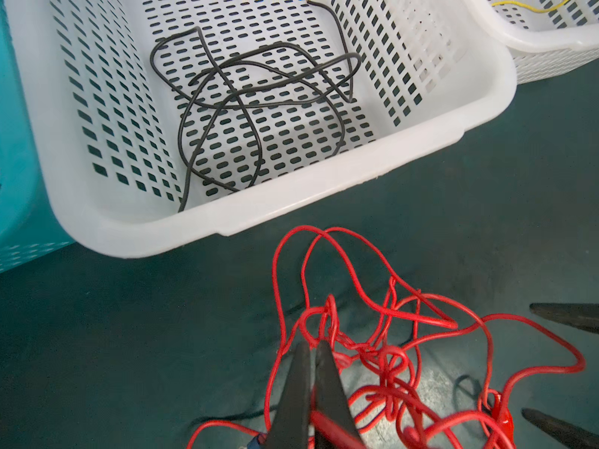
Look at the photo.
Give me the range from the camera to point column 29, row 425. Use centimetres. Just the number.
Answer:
18
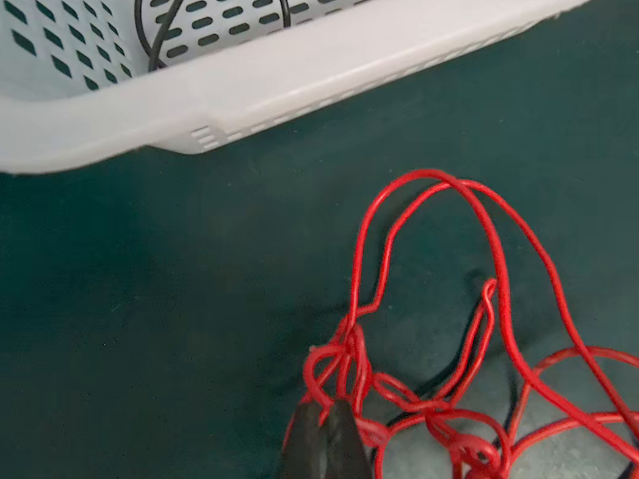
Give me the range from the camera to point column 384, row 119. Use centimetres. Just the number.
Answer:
20
